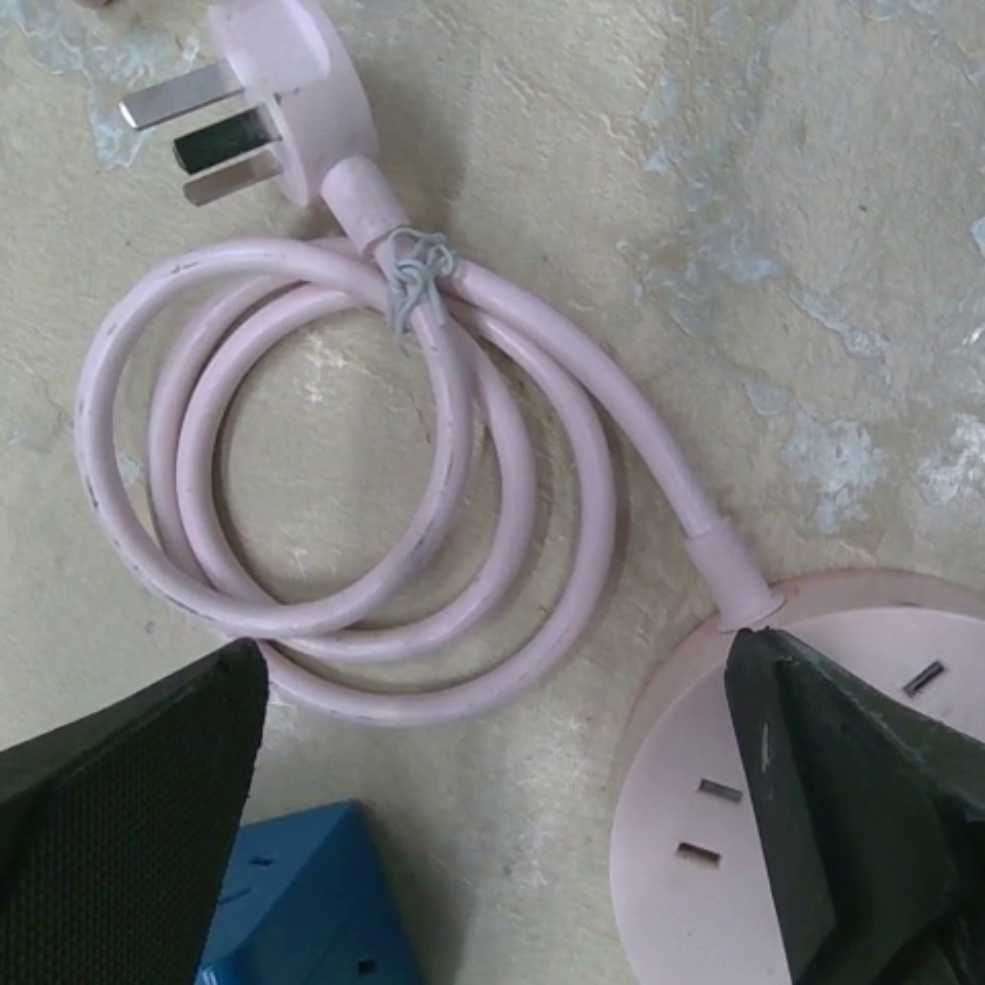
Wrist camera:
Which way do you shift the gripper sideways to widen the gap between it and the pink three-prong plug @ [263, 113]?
right
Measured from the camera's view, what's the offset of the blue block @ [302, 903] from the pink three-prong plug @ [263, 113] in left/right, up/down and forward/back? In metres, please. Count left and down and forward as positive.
(-0.003, 0.142, 0.012)
